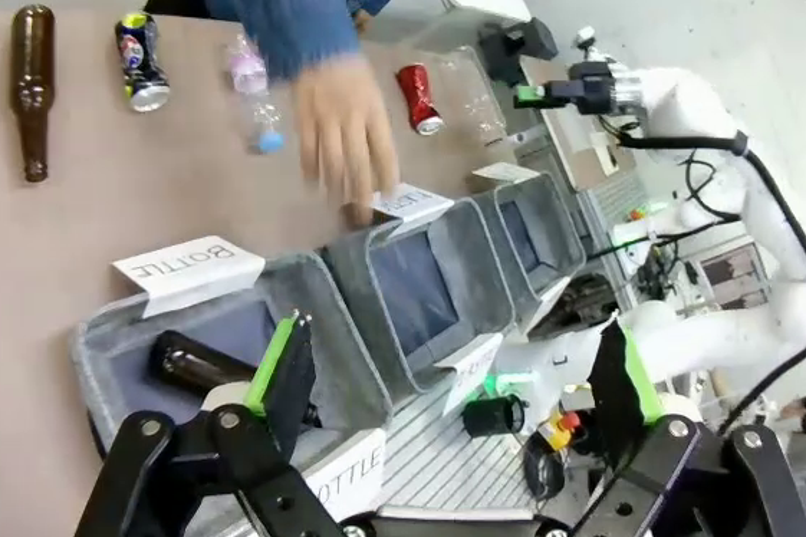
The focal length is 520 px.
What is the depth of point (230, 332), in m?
0.552
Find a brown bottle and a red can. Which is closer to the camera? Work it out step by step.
Brown bottle: pixel (33, 22), depth ≈ 42.0 cm
Red can: pixel (425, 121), depth ≈ 94.8 cm
Compare the depths: 42.0 < 94.8
Closer to the camera: brown bottle
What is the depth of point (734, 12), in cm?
287.3
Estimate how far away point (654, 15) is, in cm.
320.6
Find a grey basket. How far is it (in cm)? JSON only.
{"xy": [109, 345], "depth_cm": 42.9}
